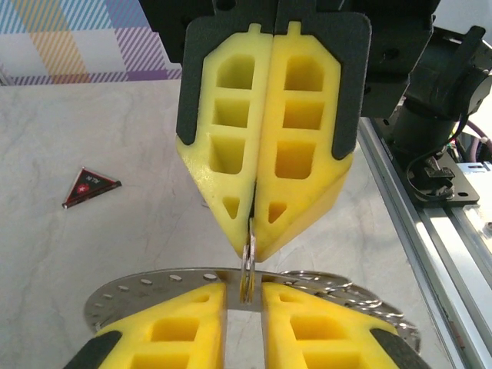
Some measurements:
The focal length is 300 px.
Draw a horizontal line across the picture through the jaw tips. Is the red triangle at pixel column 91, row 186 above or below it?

Above.

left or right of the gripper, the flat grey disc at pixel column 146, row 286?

Left.

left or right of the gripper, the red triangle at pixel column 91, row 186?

Left.

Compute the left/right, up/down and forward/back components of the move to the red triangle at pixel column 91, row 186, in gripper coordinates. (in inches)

7.3 in left / 3.6 in down / 10.4 in forward.

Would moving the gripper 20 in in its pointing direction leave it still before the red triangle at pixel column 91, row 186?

No.

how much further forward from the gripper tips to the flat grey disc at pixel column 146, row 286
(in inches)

0.4 in.

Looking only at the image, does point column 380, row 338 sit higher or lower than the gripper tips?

Lower.

